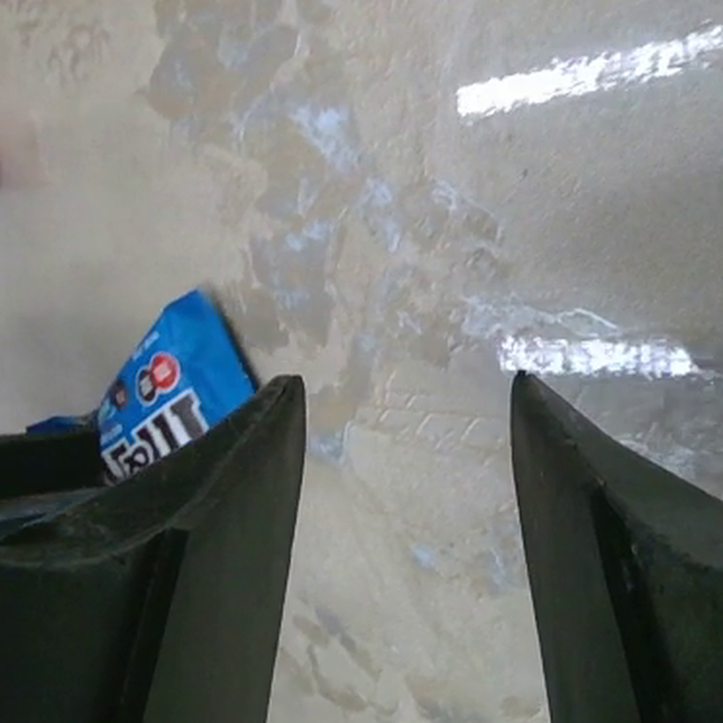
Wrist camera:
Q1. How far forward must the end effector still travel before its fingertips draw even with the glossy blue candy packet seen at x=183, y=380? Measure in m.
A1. 0.065 metres

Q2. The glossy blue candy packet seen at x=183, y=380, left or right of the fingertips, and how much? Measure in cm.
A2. 7.8 centimetres to the left

